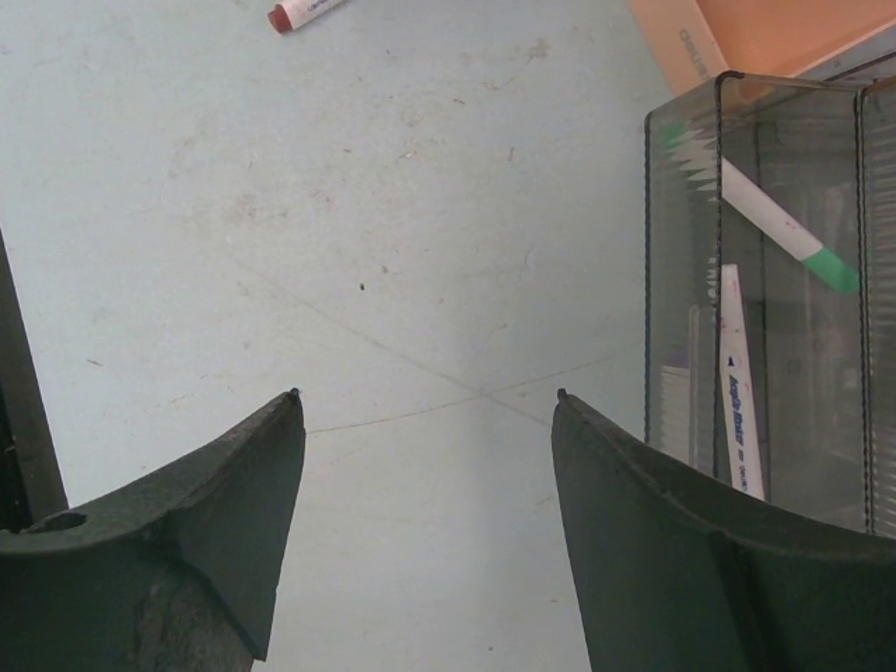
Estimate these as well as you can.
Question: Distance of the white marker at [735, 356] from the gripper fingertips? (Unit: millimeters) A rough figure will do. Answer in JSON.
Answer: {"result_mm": 184}

